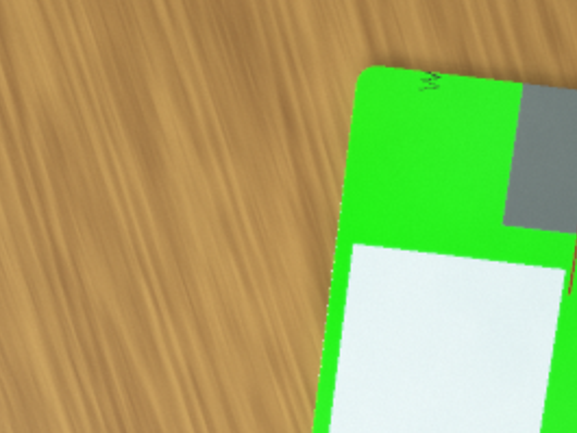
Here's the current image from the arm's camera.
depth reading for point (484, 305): 6 inches
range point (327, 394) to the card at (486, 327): 1 inch
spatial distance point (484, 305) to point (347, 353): 1 inch
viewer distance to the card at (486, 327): 6 inches
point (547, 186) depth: 6 inches
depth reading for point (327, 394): 6 inches
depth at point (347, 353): 6 inches
